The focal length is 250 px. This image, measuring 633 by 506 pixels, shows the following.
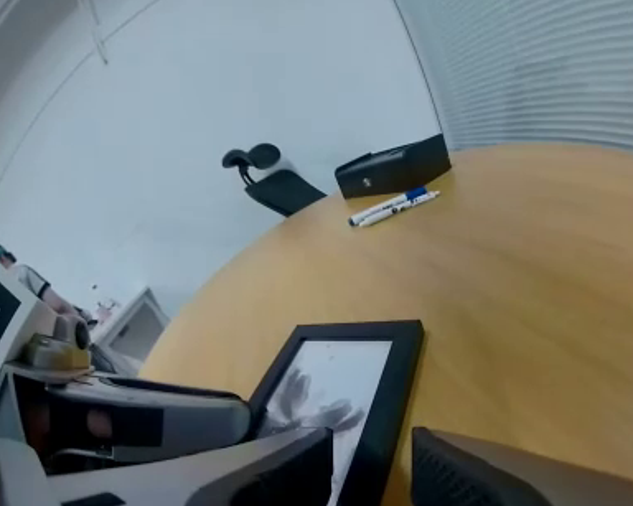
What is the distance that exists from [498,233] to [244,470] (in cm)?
28.5

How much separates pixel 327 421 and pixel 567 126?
887 millimetres

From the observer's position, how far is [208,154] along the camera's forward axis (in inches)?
57.89

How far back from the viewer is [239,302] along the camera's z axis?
39.9 cm

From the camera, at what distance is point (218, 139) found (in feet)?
4.738

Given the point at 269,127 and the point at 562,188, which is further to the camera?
the point at 269,127

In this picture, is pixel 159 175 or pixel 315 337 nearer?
pixel 315 337

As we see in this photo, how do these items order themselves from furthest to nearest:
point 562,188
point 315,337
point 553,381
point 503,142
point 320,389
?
point 503,142, point 562,188, point 315,337, point 320,389, point 553,381

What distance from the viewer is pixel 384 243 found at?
0.324 m

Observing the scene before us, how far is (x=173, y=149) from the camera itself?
1.455m

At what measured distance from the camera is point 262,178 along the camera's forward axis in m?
1.265

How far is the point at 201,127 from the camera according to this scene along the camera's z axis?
1.422 metres

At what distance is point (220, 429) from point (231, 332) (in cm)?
21.3

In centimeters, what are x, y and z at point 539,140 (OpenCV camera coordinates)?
(67.1, -39.7, 59.0)

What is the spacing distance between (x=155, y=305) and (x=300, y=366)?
2.007 m

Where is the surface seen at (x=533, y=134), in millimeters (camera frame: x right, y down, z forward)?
(663, -425, 609)

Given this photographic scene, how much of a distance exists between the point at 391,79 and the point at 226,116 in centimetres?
93.3

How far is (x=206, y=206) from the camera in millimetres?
1572

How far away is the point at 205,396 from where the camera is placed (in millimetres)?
127

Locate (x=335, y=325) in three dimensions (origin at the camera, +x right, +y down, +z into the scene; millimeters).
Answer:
(15, 61, 204)

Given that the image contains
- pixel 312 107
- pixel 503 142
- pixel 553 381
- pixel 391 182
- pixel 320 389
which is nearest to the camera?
pixel 553 381

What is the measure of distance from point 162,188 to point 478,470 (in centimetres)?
186.1

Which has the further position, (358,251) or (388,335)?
(358,251)
